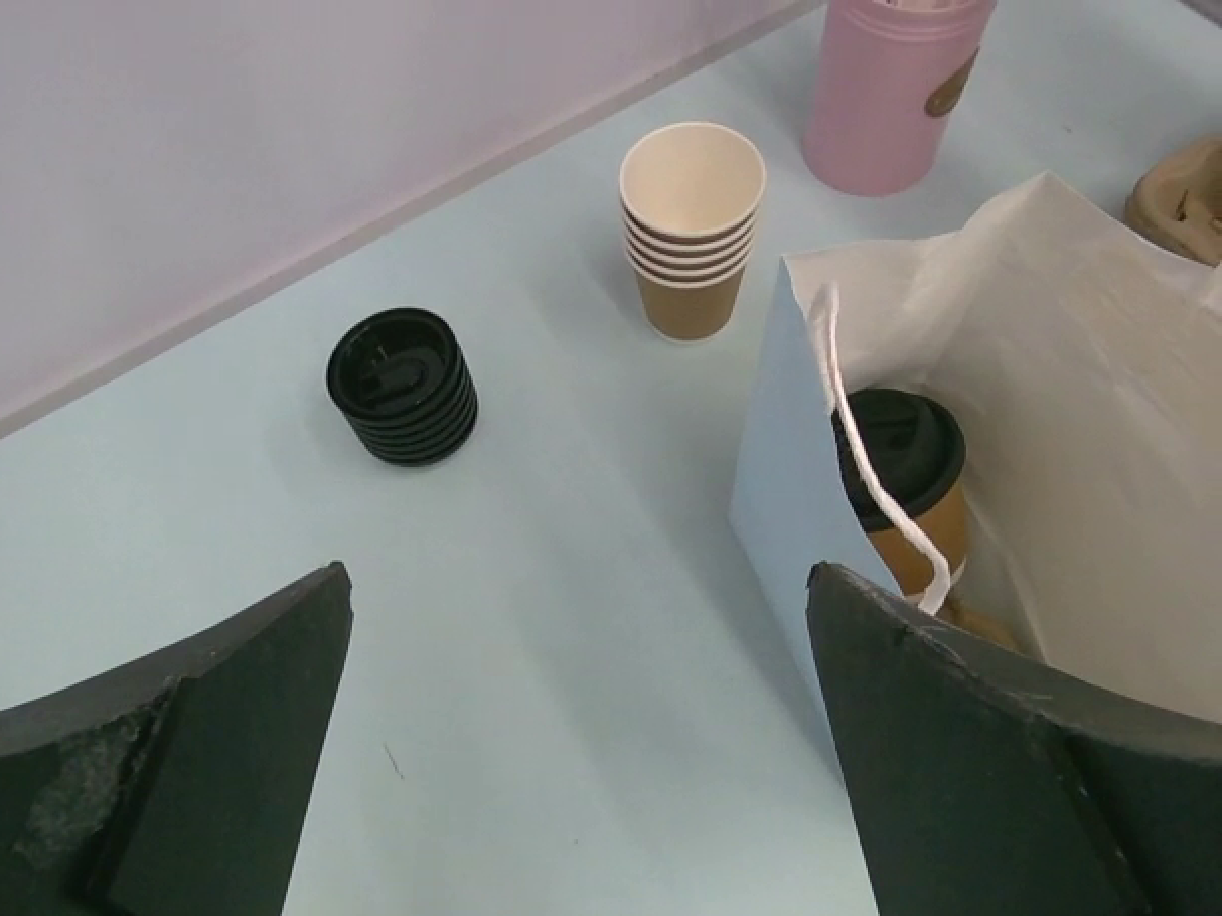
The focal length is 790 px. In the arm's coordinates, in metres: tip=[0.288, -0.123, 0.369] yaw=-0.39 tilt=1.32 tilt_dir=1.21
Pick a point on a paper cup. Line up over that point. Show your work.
Paper cup: at (691, 180)
Going straight down, the gripper lands at: (654, 769)
Error right in the picture ≈ 0.044 m
Error up in the picture ≈ 0.352 m
Picture right, in the arm's axes = (cos(yaw), sin(yaw)) = (cos(-0.39), sin(-0.39)) = (0.925, -0.380)
Picture up, in the arm's axes = (-sin(yaw), cos(yaw)) = (0.380, 0.925)
Move = error right · picture right + error up · picture up = 0.044 · (0.925, -0.380) + 0.352 · (0.380, 0.925) = (0.174, 0.309) m
Target = tip + move = (0.288, -0.123) + (0.174, 0.309) = (0.462, 0.186) m
Distance to move = √(0.174² + 0.309²) = 0.355 m
Lined up before moving (within 0.02 m)? 0.355 ≥ 0.02, so no
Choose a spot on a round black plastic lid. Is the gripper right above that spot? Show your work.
Round black plastic lid: at (914, 443)
Going straight down, the gripper lands at: (654, 769)
Error right in the picture ≈ 0.136 m
Error up in the picture ≈ 0.129 m
Picture right, in the arm's axes = (cos(yaw), sin(yaw)) = (cos(-0.39), sin(-0.39)) = (0.925, -0.380)
Picture up, in the arm's axes = (-sin(yaw), cos(yaw)) = (0.380, 0.925)
Move = error right · picture right + error up · picture up = 0.136 · (0.925, -0.380) + 0.129 · (0.380, 0.925) = (0.175, 0.068) m
Target = tip + move = (0.288, -0.123) + (0.175, 0.068) = (0.463, -0.055) m
Distance to move = √(0.175² + 0.068²) = 0.188 m
Lined up (within 0.02 m)? 0.188 ≥ 0.02, so no
